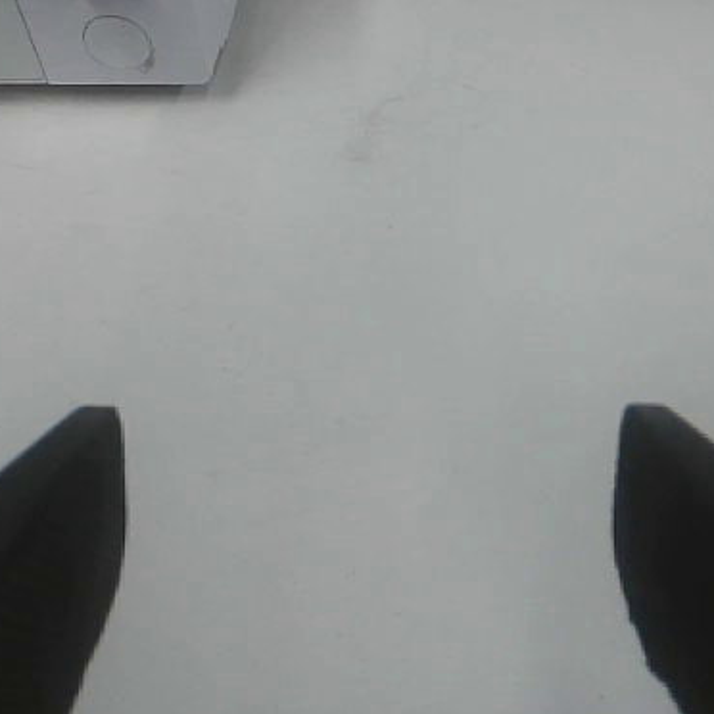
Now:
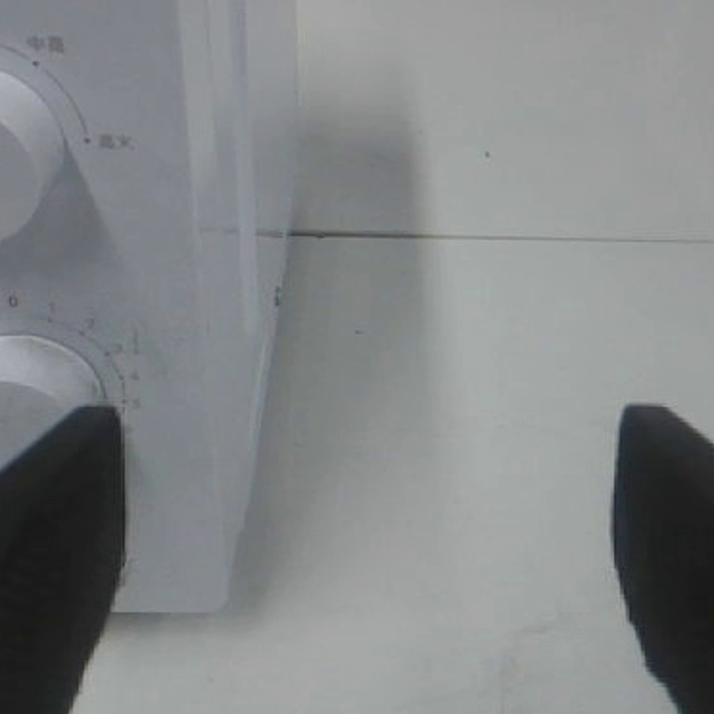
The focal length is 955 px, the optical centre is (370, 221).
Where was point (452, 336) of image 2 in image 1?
out of view
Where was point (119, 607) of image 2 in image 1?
[151, 80]
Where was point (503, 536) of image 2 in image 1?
[387, 57]
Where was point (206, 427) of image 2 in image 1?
out of view
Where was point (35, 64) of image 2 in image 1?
out of view
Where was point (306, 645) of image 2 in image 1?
[260, 107]
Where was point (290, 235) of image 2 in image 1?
out of view
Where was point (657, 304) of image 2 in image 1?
out of view
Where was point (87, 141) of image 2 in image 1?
out of view
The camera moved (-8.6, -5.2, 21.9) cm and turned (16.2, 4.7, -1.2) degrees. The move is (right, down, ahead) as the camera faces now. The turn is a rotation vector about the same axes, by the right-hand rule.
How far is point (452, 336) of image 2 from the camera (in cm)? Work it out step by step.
Same point in image 1: out of view, so can't triangulate
Depth by eye ≈ 45.3 cm
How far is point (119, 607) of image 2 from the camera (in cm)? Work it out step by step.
Same point in image 1: (151, 80)
Lens distortion: small
Without the rotation = (151, 80) rotated by (-16.2, -4.7, 1.2) degrees = (67, 346)
Parallax in y = 346 − 607 = -261 px
Pixels from centre = 346 − 221 = 125 px
Depth = (focal length × move down − pixels from centre × move ahead) / parallax = (955 × (-5.2) − 125 × 21.9) / (-261) = (-4966 − 2737.5) / (-261) = -7703.5 / (-261) = 29.5 cm
